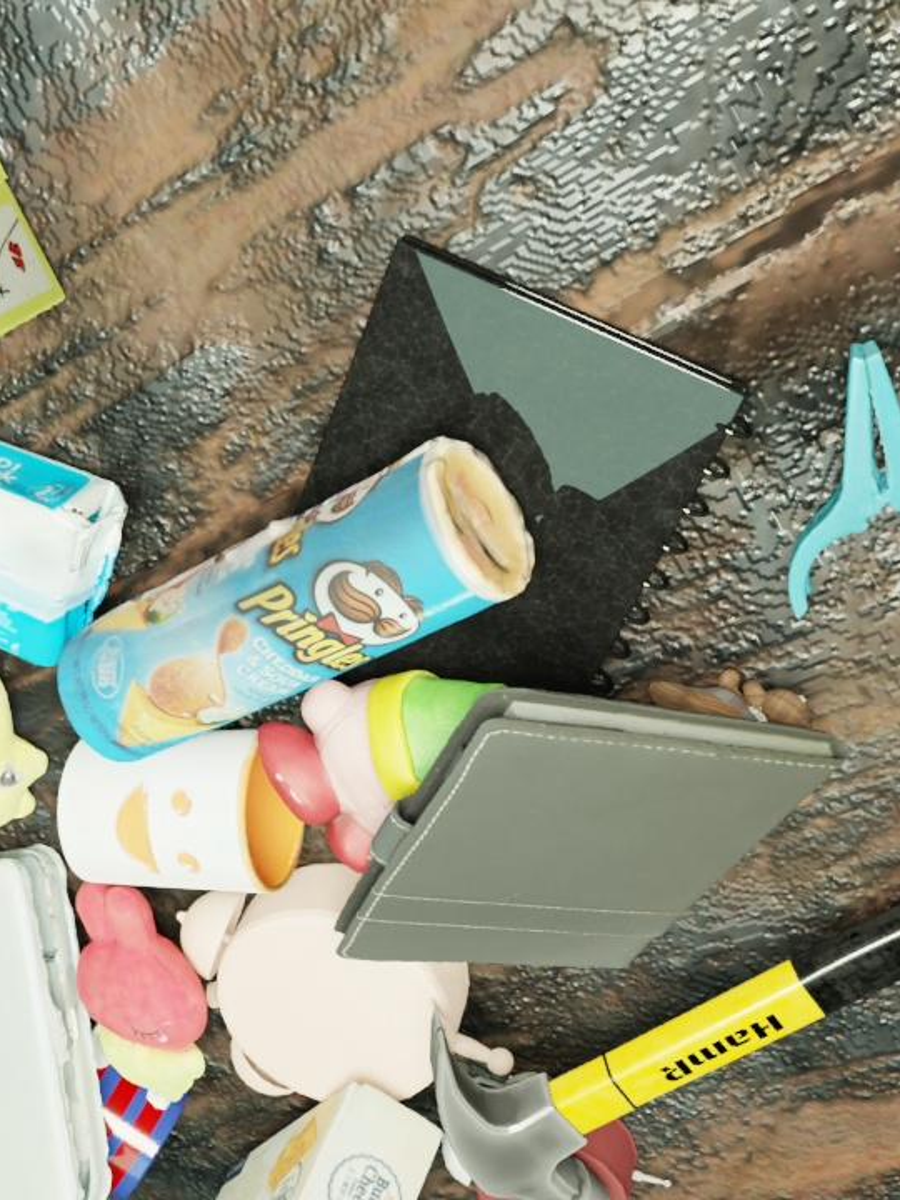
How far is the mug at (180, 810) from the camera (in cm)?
79.0
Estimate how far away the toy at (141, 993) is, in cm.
83.4
